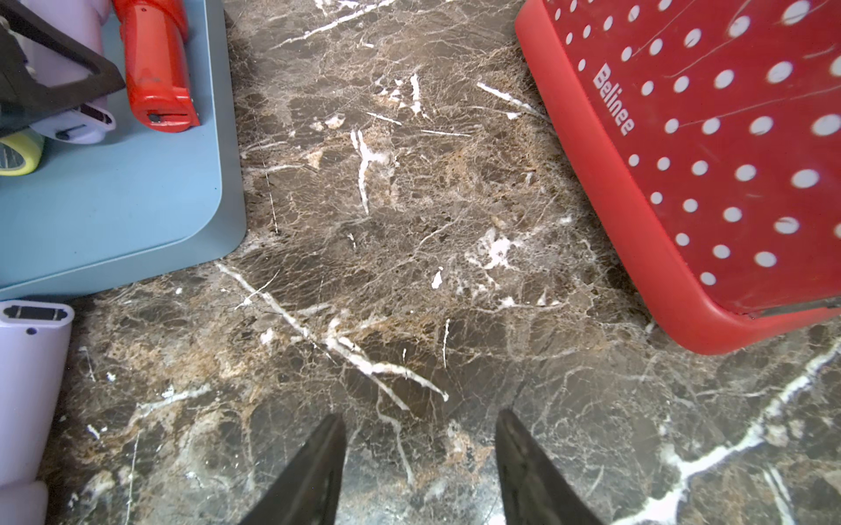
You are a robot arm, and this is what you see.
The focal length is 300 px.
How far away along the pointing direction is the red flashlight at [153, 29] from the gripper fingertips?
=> The remaining forward travel before the fingers are even with the red flashlight at [153, 29] is 19.9cm.
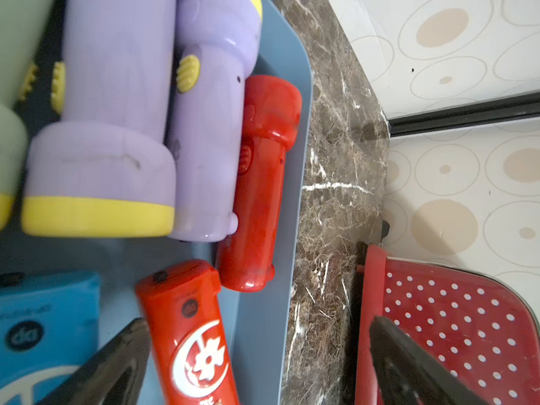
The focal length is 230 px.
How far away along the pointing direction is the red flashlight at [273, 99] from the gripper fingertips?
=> The remaining forward travel before the fingers are even with the red flashlight at [273, 99] is 8.2cm.
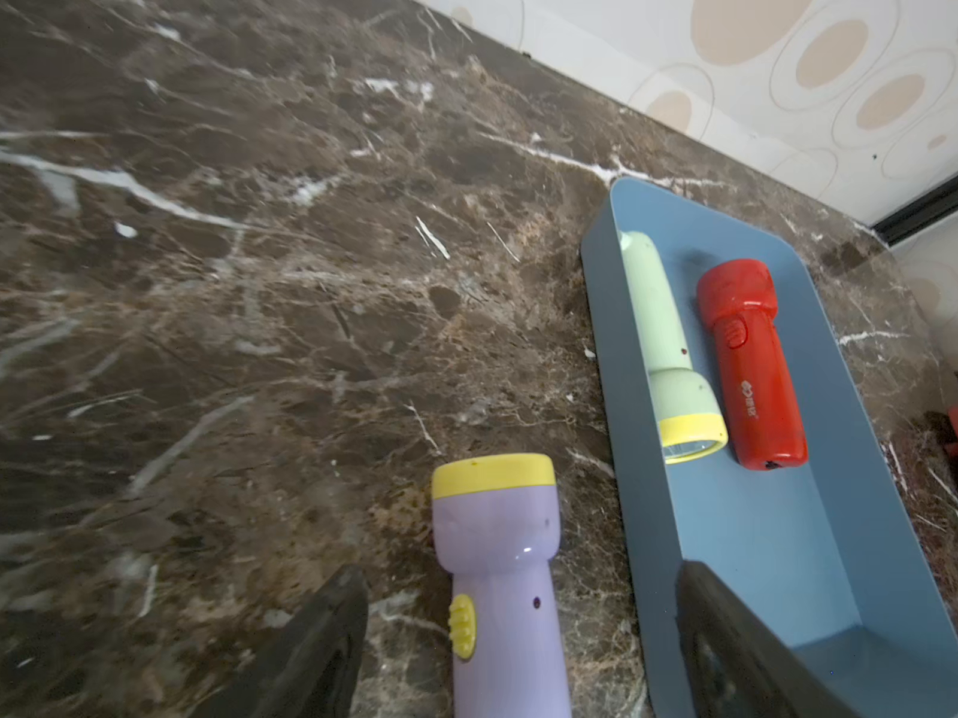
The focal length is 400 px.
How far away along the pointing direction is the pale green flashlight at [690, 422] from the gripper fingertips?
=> The remaining forward travel before the fingers are even with the pale green flashlight at [690, 422] is 8.5cm.
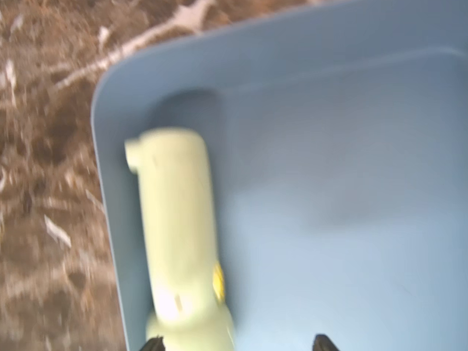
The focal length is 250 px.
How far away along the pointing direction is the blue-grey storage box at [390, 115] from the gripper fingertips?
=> The remaining forward travel before the fingers are even with the blue-grey storage box at [390, 115] is 6.7cm.
